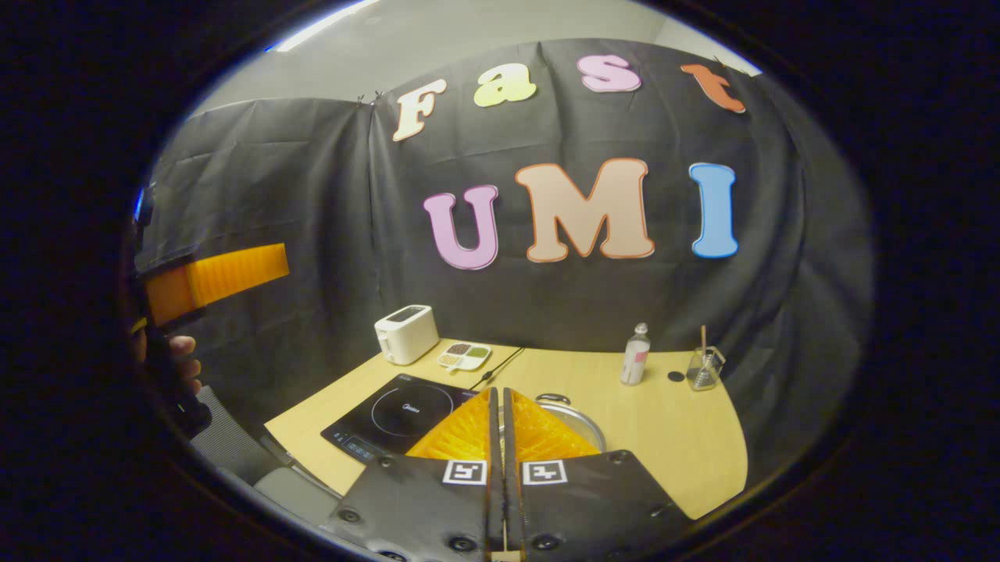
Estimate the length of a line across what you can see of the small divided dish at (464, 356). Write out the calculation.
Actual size ≈ 17.0 cm
Edges: (438, 356), (490, 356)
Size in the image = 490 − 438 = 52 px
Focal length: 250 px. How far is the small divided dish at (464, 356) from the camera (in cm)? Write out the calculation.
Depth = focal length × actual size / size in the image = 250 × 17.0 / 52 = 81.7 cm
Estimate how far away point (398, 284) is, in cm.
99.8
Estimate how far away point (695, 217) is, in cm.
52.9
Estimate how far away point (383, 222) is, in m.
0.938
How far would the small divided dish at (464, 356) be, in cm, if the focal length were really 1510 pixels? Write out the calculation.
Depth = focal length × actual size / size in the image = 1510 × 17.0 / 52 = 493.7 cm
